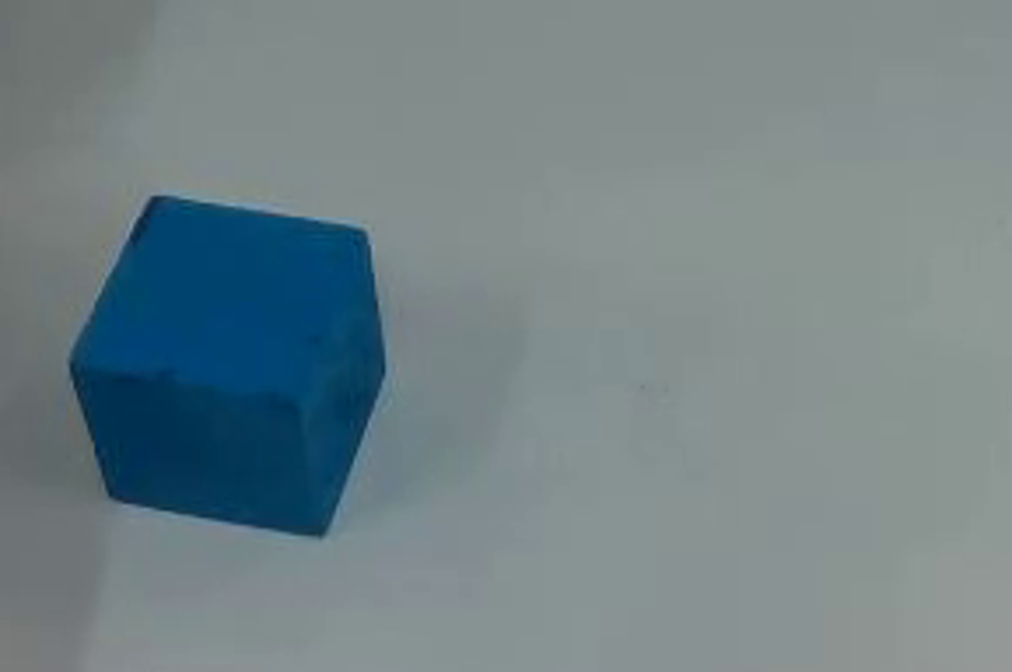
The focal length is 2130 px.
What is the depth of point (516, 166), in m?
0.54
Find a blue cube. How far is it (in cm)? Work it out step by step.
Position in the image: (229, 362)
Opposite edges: (201, 515), (255, 208)
Apparent size = sqrt((255 - 201)**2 + (515 - 208)**2) = 312 px
Physical size ~ 6.8 cm
Depth = focal length * physical size / apparent size = 2130 * 6.8 / 312 = 46.4 cm
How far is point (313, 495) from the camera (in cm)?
45.6
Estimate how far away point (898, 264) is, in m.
0.52
